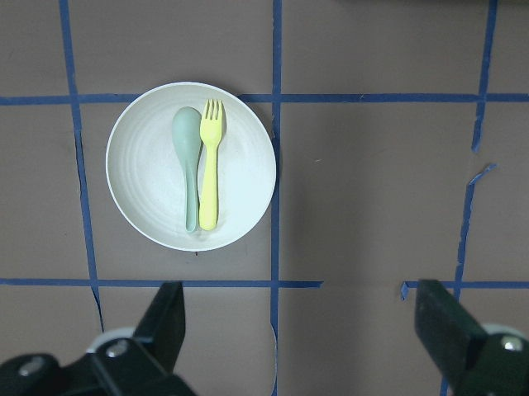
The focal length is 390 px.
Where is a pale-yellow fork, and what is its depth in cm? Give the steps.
Location: (208, 165)
Endpoints: (204, 229), (215, 99)
Size in pixels = sqrt((215 - 204)**2 + (229 - 99)**2) = 130 px
Real size ~ 15.5 cm
Depth = focal length * real size / size in pixels = 390 * 15.5 / 130 = 46.5 cm
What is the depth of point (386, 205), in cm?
47.9
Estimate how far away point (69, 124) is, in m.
0.46
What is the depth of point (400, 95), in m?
0.45
